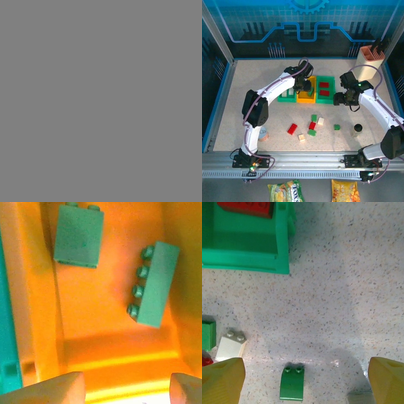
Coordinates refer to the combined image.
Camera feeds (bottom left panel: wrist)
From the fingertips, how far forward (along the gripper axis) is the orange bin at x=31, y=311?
2.8 centimeters.

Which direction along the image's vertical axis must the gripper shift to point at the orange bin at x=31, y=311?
Up.

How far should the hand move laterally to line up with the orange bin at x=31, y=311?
Left by 5.0 centimeters.

